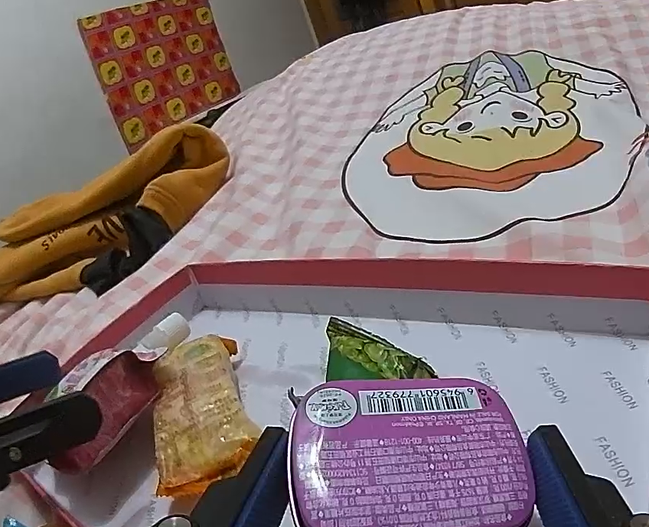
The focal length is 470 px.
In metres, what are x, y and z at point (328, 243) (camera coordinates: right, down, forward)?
(0.003, -0.014, 0.326)

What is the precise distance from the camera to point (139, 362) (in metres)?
0.195

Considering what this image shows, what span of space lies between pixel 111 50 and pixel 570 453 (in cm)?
229.3

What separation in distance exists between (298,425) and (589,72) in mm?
475

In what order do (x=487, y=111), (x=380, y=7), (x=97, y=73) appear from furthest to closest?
(x=380, y=7) > (x=97, y=73) > (x=487, y=111)

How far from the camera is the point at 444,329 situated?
0.214 m

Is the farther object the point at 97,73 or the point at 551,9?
the point at 97,73

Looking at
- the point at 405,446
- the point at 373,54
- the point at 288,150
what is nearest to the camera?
the point at 405,446

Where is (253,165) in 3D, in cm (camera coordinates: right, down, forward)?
(-8.2, -11.0, 52.2)

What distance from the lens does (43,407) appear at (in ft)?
0.473

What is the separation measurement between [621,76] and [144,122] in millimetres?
2059

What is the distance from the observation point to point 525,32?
0.506 metres

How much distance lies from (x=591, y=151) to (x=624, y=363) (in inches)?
9.05

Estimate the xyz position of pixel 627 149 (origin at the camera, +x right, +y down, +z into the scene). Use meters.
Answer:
(0.218, -0.091, 0.290)

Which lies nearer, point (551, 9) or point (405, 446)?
point (405, 446)

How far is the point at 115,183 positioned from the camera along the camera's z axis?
53.9 centimetres

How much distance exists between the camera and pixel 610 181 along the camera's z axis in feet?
0.905

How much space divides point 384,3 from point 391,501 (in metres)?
3.212

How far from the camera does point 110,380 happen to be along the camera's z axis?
182mm

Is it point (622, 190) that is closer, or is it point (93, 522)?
point (93, 522)

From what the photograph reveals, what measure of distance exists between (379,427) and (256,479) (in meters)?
0.032

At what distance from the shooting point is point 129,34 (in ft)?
6.340

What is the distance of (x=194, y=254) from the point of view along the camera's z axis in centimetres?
38.8
